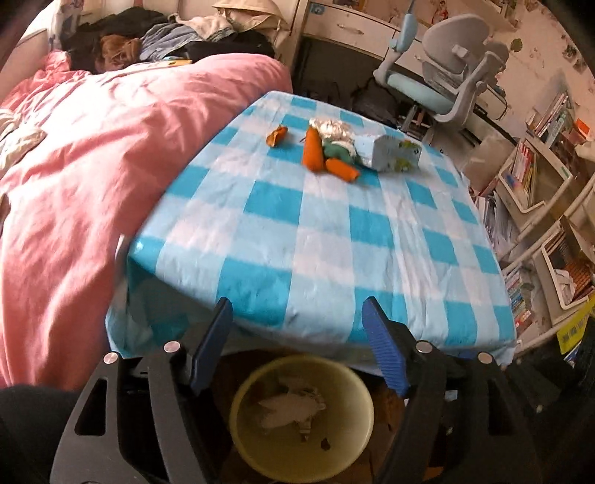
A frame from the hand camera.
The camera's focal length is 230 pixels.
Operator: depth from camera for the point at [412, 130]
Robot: I'd estimate 119.3 cm.
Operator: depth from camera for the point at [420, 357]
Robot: I'd estimate 6.4 cm.
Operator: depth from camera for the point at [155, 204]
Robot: I'd estimate 19.6 cm.
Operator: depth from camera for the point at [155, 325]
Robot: I'd estimate 18.5 cm.
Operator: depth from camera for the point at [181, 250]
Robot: I'd estimate 17.4 cm.
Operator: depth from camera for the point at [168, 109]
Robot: I'd estimate 24.5 cm.
